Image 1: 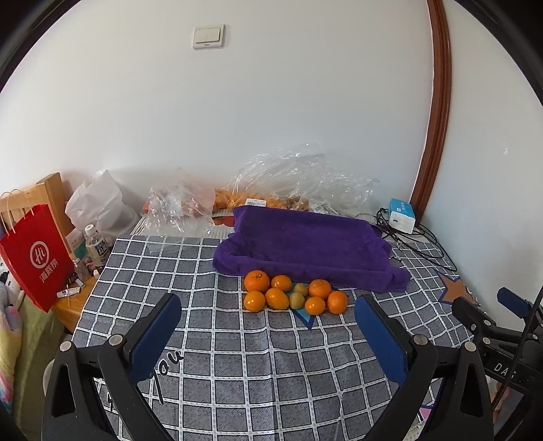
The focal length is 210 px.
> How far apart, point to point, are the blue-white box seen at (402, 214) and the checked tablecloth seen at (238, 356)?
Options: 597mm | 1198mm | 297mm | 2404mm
597mm
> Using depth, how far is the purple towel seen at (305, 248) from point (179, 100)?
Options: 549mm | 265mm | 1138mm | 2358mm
549mm
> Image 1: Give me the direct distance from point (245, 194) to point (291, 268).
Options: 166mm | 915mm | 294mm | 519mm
294mm
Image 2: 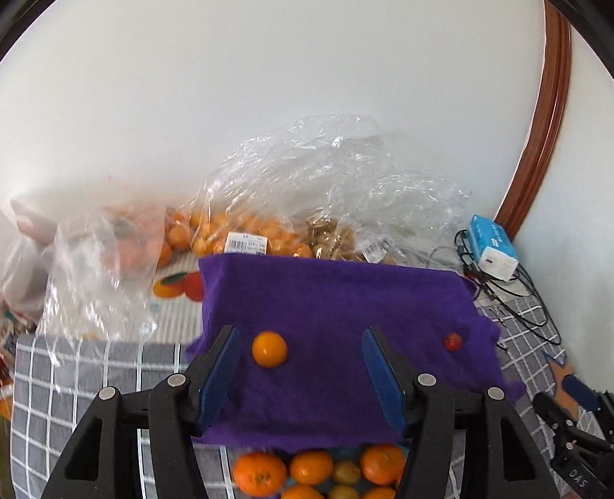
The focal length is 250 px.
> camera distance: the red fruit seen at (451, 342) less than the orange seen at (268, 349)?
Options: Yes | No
No
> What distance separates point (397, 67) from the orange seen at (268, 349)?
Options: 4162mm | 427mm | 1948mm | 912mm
427mm
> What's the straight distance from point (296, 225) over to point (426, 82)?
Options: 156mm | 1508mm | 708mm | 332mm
332mm
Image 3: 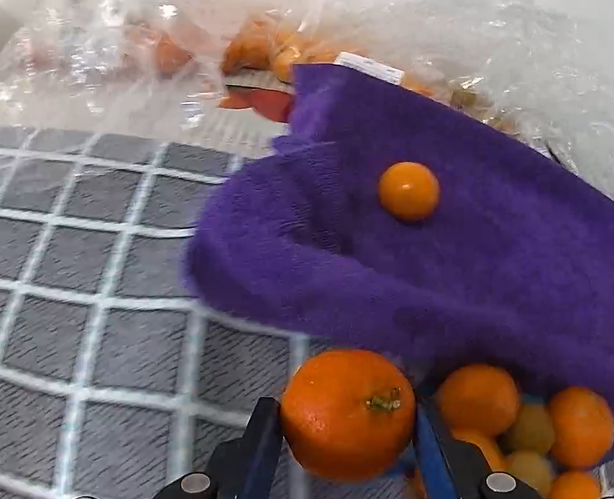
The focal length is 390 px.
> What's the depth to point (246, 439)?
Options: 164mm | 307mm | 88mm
88mm
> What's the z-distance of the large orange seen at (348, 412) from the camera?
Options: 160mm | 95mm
95mm
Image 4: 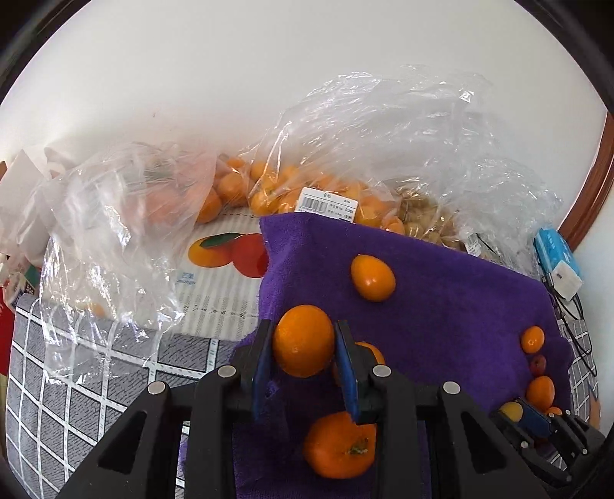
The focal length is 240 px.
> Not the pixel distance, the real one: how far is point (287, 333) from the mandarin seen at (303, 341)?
8mm
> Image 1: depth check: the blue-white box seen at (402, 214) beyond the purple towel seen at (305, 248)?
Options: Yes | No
Yes
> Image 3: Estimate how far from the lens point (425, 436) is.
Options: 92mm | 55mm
92mm
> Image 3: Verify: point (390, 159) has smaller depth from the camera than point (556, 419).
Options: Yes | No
No
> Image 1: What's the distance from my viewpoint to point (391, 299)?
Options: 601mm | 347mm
347mm
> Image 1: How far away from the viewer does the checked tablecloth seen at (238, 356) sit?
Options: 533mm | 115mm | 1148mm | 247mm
247mm
